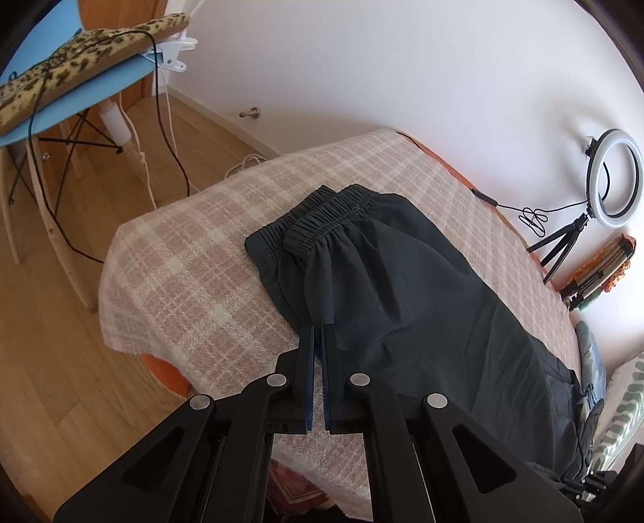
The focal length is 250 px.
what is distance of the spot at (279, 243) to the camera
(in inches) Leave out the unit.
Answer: 6.5
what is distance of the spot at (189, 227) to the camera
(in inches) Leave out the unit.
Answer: 6.5
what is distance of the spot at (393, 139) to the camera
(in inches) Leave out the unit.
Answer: 16.9
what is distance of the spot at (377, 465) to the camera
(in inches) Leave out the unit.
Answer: 1.7
